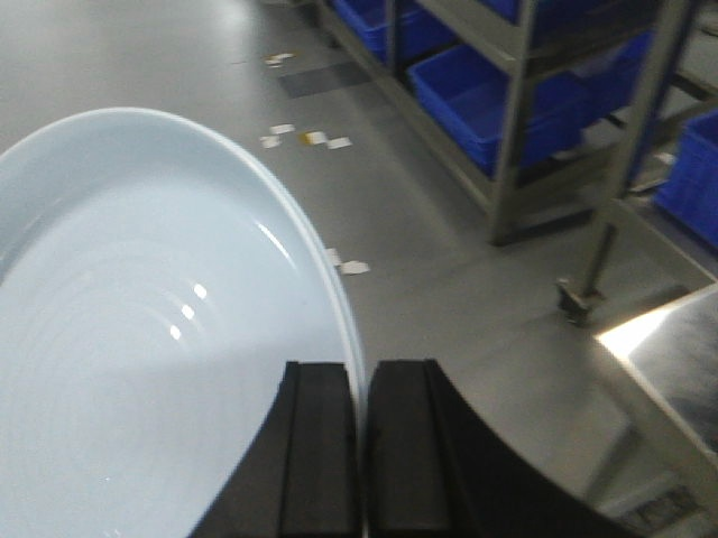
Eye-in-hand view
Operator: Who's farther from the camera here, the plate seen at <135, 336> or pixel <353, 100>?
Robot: Pixel <353, 100>
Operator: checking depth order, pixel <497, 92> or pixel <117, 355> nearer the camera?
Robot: Pixel <117, 355>
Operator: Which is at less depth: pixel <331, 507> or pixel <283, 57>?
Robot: Pixel <331, 507>
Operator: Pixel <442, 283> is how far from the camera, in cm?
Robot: 142.5 cm
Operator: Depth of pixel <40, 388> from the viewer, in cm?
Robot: 17.7 cm
